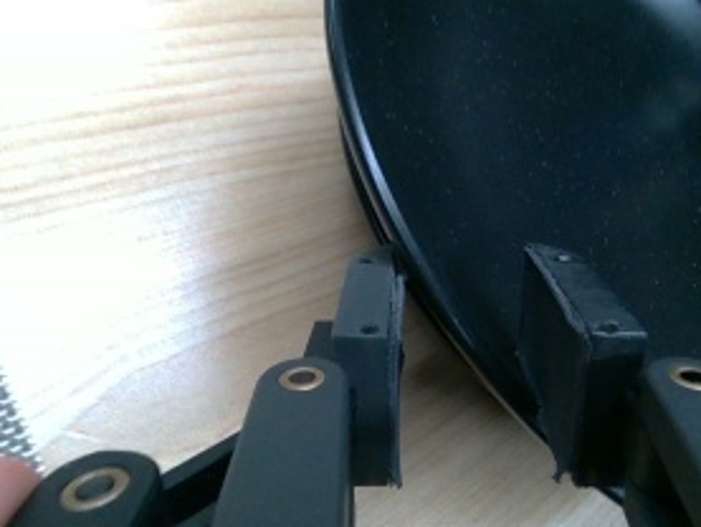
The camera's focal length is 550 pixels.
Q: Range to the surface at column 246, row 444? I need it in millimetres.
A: 61 millimetres
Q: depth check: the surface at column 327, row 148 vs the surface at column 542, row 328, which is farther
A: the surface at column 327, row 148
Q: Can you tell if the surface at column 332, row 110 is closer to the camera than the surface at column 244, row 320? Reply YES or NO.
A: NO
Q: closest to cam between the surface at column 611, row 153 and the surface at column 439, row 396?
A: the surface at column 439, row 396
